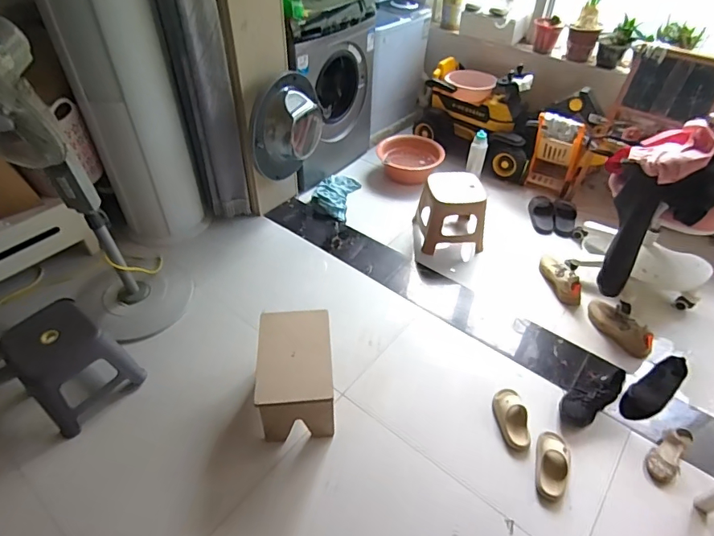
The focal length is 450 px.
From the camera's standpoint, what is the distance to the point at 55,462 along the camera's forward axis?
1.300 m

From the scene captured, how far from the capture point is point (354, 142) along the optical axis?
8.181ft

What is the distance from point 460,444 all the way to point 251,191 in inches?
53.53

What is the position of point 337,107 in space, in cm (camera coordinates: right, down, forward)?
(-10.0, -81.6, 228.7)

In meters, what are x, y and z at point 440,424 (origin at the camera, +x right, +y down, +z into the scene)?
(0.267, 0.503, 1.445)

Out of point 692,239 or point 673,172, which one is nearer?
point 673,172

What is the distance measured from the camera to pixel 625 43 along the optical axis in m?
2.160

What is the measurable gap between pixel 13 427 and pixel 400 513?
114.0 cm

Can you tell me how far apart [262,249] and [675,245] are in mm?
1760

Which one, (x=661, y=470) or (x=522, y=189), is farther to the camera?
(x=522, y=189)

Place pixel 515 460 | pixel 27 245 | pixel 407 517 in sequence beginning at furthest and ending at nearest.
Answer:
pixel 27 245
pixel 515 460
pixel 407 517

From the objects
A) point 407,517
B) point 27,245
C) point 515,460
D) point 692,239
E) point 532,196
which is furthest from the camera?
point 532,196

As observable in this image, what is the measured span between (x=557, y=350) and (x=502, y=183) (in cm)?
107.5

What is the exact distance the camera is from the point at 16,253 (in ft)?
5.390

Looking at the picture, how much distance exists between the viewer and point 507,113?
2374 millimetres

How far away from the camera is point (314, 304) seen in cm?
173.5

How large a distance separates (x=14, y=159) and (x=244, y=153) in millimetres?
832

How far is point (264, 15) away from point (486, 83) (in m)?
1.259

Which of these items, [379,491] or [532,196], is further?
[532,196]

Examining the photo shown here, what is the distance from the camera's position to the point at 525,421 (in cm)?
138.9

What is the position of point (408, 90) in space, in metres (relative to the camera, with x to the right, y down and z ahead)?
(0.308, -1.069, 2.710)

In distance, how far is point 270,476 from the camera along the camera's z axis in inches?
51.32

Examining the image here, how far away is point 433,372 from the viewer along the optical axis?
5.085 feet
